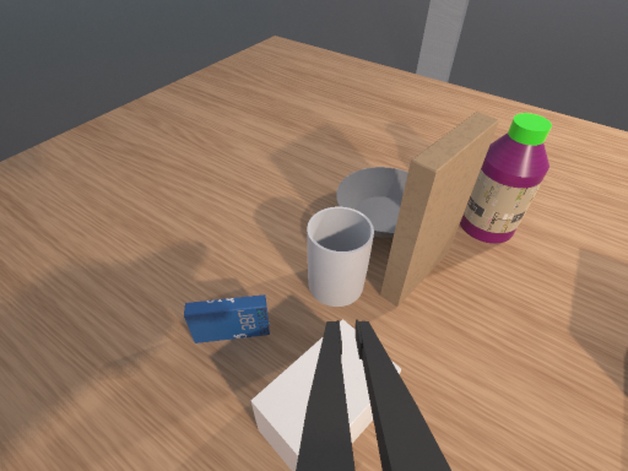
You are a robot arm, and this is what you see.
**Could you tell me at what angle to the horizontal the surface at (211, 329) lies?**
About 90 deg

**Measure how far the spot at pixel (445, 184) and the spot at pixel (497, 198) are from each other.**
About 122 mm

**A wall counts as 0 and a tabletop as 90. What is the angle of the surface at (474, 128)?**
About 90 deg

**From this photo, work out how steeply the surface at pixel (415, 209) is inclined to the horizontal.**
About 90 deg

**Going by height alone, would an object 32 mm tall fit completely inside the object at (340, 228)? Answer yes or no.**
Yes

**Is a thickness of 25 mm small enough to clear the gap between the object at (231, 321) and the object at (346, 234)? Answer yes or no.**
Yes

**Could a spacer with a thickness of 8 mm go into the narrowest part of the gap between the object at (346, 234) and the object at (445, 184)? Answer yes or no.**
Yes

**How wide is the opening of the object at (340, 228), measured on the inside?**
About 48 mm

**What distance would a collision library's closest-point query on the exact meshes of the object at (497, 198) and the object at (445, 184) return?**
About 38 mm

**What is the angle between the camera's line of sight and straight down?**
About 44 deg

